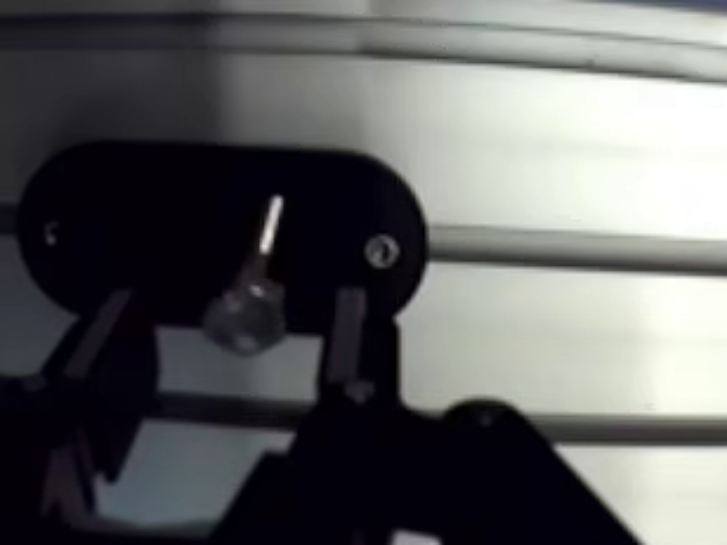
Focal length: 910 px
Input: The spot at 591,55 is how far from the camera? [meters]
Output: 0.215 m.
Input: The spot at 251,265 is how far from the camera? [meters]
Output: 0.190 m.
Input: The spot at 355,404 is how far from the camera? [meters]
Output: 0.132 m.
Input: The spot at 152,515 is how far from the camera? [meters]
Output: 0.252 m.
Input: The spot at 260,366 is how far from the camera? [meters]
Output: 0.239 m.
Input: The spot at 591,74 is how far from the camera? [meters]
Output: 0.211 m.
Input: How far does the spot at 600,24 lie from the point of view of this shot? [meters]
Output: 0.210 m.
Input: how far is it the spot at 251,265 to the spot at 152,515
[meters]
Output: 0.102 m.
